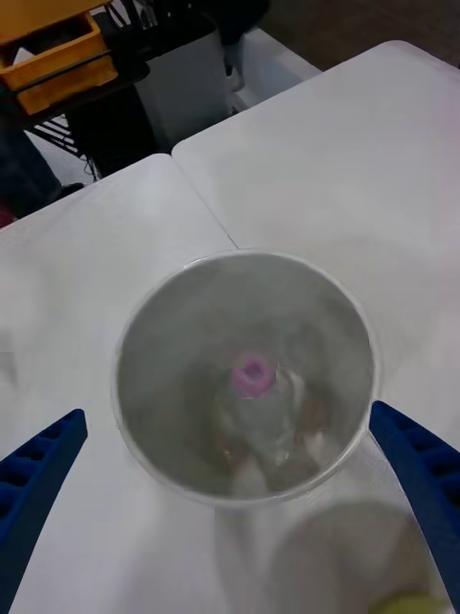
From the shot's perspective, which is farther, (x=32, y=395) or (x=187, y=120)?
(x=187, y=120)

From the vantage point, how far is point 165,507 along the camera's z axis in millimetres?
455

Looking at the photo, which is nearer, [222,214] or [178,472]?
[178,472]

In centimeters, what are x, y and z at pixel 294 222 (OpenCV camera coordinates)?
(11.8, -15.0, 64.6)

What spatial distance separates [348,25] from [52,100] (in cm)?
198.3

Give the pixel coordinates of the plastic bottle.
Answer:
[253,376]

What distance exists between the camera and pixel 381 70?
0.810 meters

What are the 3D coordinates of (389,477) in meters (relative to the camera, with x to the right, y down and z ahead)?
(0.189, 0.193, 0.430)

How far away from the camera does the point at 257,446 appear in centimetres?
42.8

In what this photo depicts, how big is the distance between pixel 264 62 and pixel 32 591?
7.032 feet

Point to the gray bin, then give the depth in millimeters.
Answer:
(143, 384), 331 millimeters

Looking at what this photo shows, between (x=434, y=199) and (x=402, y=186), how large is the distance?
57 mm

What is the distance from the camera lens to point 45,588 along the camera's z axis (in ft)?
1.413

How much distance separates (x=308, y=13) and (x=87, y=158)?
1904mm

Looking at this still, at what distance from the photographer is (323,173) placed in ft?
2.268

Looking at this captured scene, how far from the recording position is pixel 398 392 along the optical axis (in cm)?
47.5

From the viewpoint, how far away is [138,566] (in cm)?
42.8

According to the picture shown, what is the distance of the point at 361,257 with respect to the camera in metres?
0.585

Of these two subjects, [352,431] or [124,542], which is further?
[124,542]
